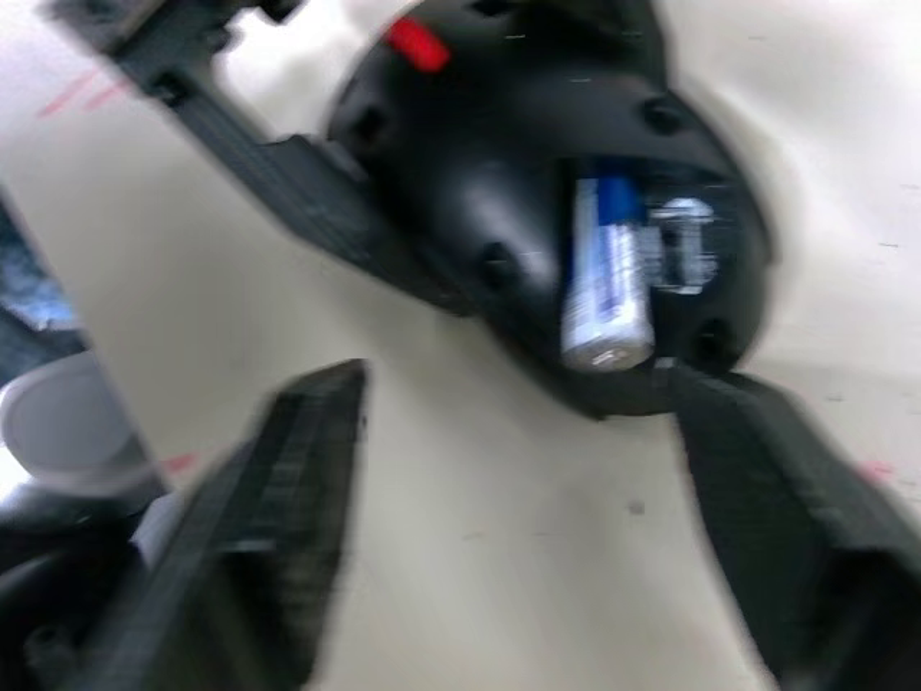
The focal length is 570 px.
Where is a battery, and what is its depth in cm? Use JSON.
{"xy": [608, 288], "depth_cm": 9.7}
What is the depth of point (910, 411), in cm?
10.9
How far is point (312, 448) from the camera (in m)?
0.069
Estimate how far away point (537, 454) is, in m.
0.122
